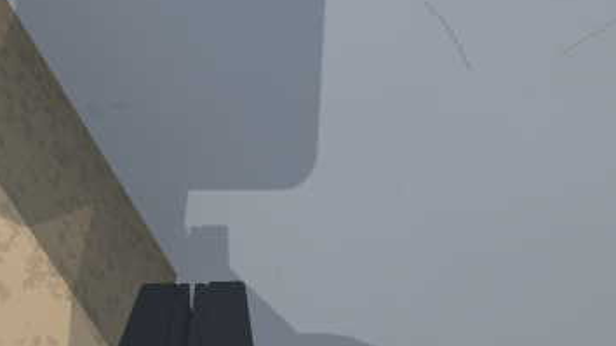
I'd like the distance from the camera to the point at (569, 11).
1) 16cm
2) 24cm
1) 16cm
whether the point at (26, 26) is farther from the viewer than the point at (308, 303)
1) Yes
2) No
2) No
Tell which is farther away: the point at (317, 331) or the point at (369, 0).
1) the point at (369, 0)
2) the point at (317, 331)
2) the point at (317, 331)
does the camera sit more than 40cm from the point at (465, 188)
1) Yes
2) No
2) No
